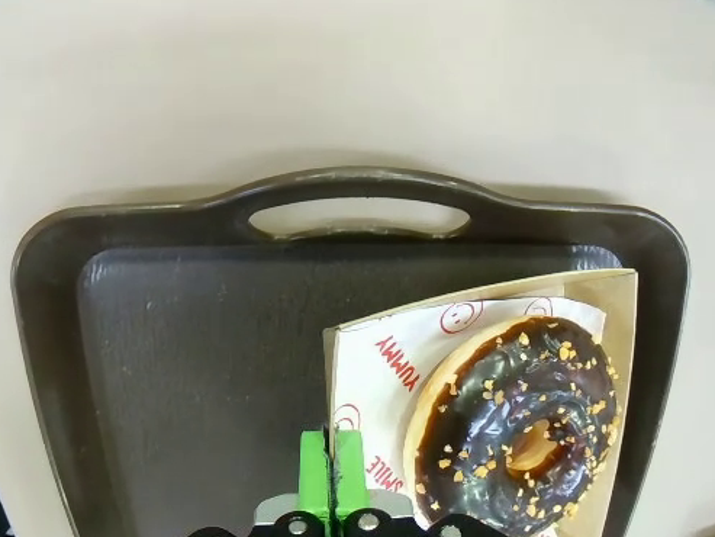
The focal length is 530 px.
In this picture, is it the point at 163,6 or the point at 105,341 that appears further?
the point at 105,341

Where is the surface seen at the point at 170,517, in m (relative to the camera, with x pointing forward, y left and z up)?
(0.241, 0.098, -0.129)

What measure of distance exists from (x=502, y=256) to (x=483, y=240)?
0.040 ft

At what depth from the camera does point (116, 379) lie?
0.729 ft

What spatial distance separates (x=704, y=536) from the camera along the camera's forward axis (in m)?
0.27

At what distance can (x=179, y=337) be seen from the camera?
220 mm

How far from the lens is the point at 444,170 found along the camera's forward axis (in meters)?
0.21

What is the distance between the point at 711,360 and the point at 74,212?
317 millimetres

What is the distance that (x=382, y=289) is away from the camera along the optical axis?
0.22 meters

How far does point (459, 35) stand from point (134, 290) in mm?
175

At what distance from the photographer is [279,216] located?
20.8cm

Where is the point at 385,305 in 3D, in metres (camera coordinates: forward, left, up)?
(0.221, -0.012, -0.016)

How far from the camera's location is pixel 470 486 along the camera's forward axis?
0.507 feet

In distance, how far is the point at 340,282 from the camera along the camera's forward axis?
218 mm

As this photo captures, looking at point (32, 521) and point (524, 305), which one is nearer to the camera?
point (524, 305)

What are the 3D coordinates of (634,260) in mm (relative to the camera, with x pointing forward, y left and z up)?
(215, -125, 5)

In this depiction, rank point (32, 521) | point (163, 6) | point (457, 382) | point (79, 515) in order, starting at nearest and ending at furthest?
point (457, 382)
point (163, 6)
point (79, 515)
point (32, 521)

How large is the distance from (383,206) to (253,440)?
0.400 feet

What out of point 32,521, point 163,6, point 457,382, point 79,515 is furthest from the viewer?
point 32,521

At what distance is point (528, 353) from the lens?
15.7 cm

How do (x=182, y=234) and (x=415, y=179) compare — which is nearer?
(x=415, y=179)

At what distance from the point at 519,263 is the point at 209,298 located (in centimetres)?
13.4

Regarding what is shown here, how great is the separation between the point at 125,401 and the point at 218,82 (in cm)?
15.0
